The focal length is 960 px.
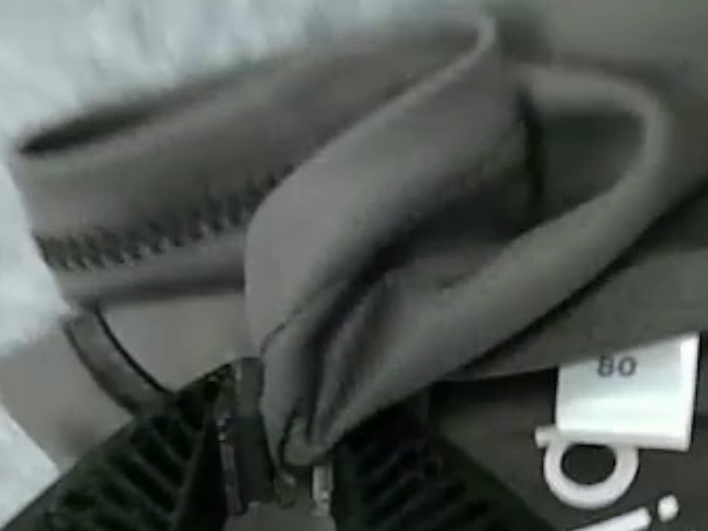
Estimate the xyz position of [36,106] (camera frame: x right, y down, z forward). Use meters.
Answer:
(-0.044, -0.022, 0.132)

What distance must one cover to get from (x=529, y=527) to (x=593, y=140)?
0.165 ft

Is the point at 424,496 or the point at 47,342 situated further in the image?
the point at 47,342

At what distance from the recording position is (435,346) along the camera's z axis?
4.71 inches

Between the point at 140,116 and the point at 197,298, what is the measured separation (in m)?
0.026

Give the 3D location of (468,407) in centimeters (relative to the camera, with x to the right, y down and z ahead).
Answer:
(1.6, 2.0, 13.4)

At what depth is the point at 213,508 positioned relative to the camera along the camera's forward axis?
112 millimetres

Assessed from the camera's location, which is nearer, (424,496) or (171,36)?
(424,496)

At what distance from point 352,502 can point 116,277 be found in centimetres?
4.6

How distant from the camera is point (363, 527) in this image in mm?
99

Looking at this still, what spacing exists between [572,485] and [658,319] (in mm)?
28

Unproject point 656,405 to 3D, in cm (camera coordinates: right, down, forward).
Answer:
(4.0, 1.8, 12.9)

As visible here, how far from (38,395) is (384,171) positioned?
0.194 feet

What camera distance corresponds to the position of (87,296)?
129 mm

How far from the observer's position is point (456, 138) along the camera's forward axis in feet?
0.384

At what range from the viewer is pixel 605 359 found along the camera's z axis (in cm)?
12.7

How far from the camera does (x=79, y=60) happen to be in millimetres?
130

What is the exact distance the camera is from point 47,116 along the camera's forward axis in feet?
0.434

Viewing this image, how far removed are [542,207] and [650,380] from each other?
0.026m

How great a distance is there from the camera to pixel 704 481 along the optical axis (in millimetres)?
138
